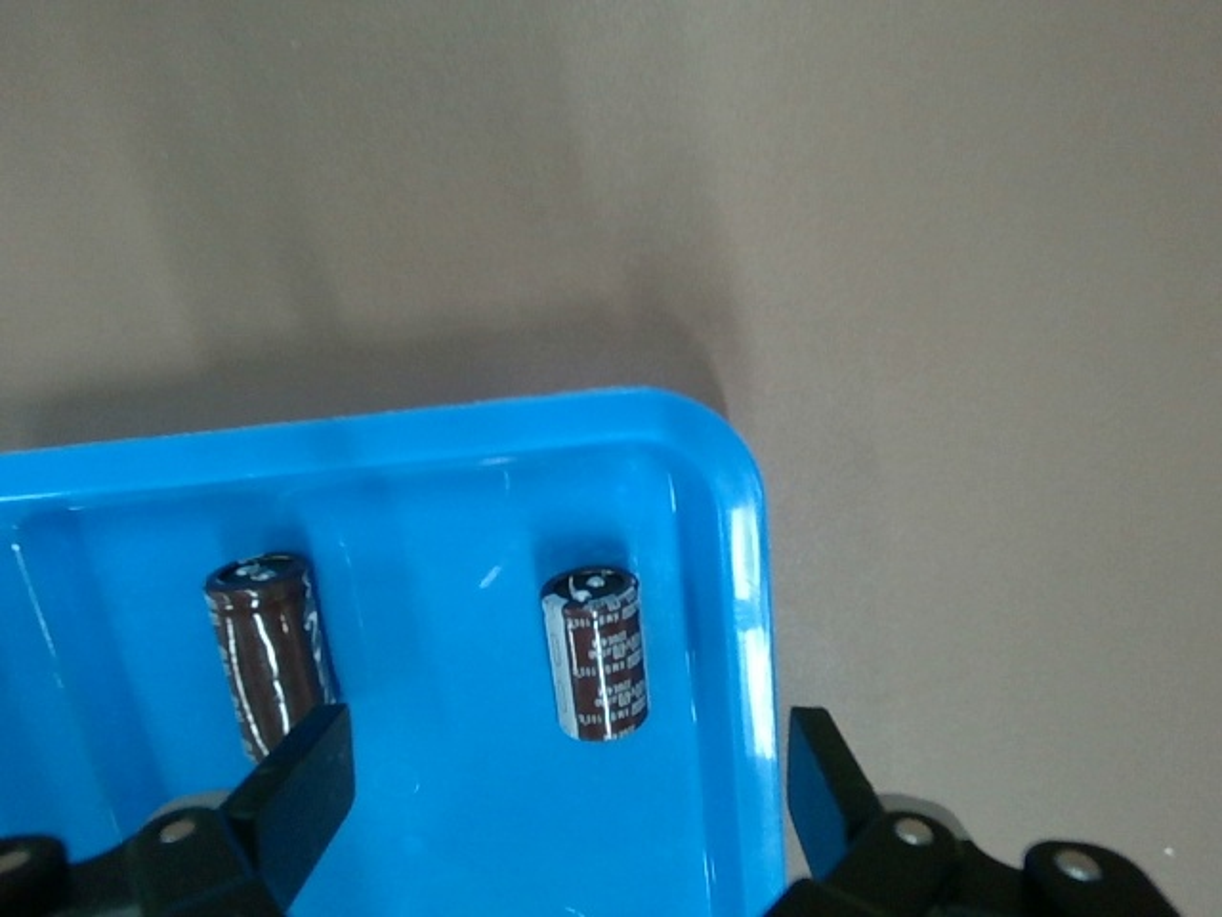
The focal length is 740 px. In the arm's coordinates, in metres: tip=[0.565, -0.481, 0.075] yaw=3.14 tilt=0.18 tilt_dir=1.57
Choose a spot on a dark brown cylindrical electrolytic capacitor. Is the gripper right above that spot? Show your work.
Dark brown cylindrical electrolytic capacitor: pixel (592, 602)
Where the gripper would land: (581, 635)
Error right in the picture ≈ 0.004 m
Error up in the picture ≈ 0.009 m
Picture right, in the arm's axes = (cos(yaw), sin(yaw)) = (cos(3.14), sin(3.14)) = (-1.000, 0.002)
Picture up, in the arm's axes = (-sin(yaw), cos(yaw)) = (-0.002, -1.000)
Move = error right * picture right + error up * picture up = 0.004 * (-1.000, 0.002) + 0.009 * (-0.002, -1.000) = (-0.004, -0.009) m
Target = tip + move = (0.565, -0.481) + (-0.004, -0.009) = (0.561, -0.490) m
Distance to move = sqrt((-0.004)^2 + (-0.009)^2) = 0.010 m
Lined up (within 0.02 m)? 0.010 < 0.02, so yes
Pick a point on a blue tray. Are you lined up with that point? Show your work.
Blue tray: pixel (434, 516)
Where the gripper would land: (581, 635)
Error right in the picture ≈ -0.047 m
Error up in the picture ≈ 0.027 m
Picture right, in the arm's axes = (cos(yaw), sin(yaw)) = (cos(3.14), sin(3.14)) = (-1.000, 0.002)
Picture up, in the arm's axes = (-sin(yaw), cos(yaw)) = (-0.002, -1.000)
Move = error right * picture right + error up * picture up = -0.047 * (-1.000, 0.002) + 0.027 * (-0.002, -1.000) = (0.047, -0.027) m
Target = tip + move = (0.565, -0.481) + (0.047, -0.027) = (0.612, -0.508) m
Distance to move = sqrt(0.047^2 + (-0.027)^2) = 0.054 m
Lined up (within 0.02 m)? 0.054 >= 0.02, so no
